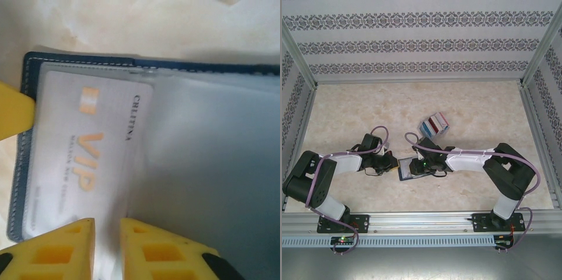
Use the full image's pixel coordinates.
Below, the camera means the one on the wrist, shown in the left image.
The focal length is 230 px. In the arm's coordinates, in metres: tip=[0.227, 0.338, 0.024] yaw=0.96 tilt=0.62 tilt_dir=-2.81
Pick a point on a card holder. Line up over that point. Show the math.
Card holder: pixel (77, 61)
Going straight down, the gripper lands at: (117, 220)
Error right in the image ≈ -0.022 m
Error up in the image ≈ 0.071 m
Image right, in the arm's axes = (cos(yaw), sin(yaw)) = (cos(0.96), sin(0.96)) = (0.574, 0.819)
Image up, in the arm's axes = (-sin(yaw), cos(yaw)) = (-0.819, 0.574)
Move = error right × image right + error up × image up = -0.022 × (0.574, 0.819) + 0.071 × (-0.819, 0.574) = (-0.071, 0.023) m
Goal = tip + move = (0.227, 0.338) + (-0.071, 0.023) = (0.156, 0.361) m
Distance to move = √((-0.071)² + 0.023²) = 0.075 m
Lined up before moving (within 0.02 m)? 0.075 ≥ 0.02, so no
